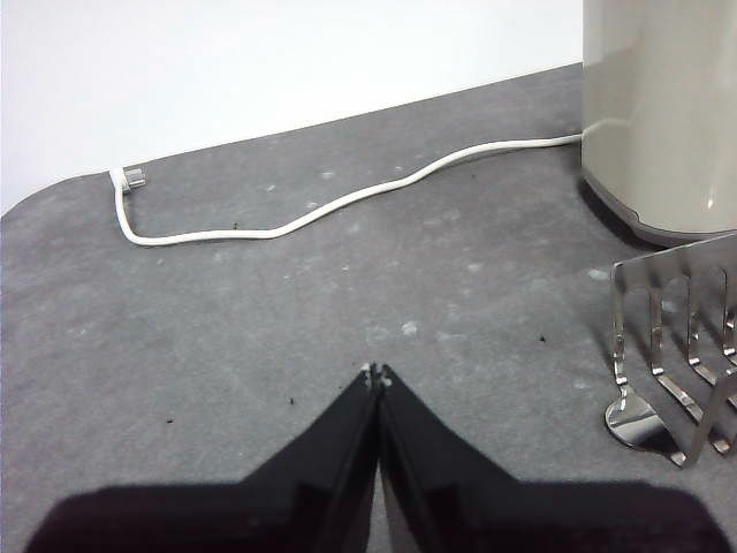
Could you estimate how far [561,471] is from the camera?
227 millimetres

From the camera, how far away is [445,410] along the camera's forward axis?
0.27 m

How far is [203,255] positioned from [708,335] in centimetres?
38.0

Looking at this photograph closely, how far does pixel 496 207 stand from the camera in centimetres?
42.8

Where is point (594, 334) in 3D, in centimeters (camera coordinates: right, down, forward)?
(12.0, 3.2, 29.0)

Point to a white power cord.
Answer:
(334, 202)

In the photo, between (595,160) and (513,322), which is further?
(595,160)

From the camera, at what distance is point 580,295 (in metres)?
0.32

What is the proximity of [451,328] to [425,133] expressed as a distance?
1.157ft

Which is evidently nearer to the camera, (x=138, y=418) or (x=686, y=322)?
(x=686, y=322)

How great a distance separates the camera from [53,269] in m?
0.50

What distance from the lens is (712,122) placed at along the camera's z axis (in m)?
0.27

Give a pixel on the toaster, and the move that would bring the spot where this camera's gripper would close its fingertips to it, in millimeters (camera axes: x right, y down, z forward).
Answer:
(662, 115), offset (155, -115, 154)

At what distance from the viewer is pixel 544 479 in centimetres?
22.5

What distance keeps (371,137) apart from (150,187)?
274 mm

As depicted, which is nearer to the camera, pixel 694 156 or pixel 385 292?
pixel 694 156

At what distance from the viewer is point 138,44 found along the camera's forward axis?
63.6cm

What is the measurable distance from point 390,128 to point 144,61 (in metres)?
0.31

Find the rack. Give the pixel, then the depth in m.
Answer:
(679,346), 0.270 m

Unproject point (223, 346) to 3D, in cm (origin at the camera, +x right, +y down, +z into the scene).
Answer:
(-10.2, 4.6, 34.8)
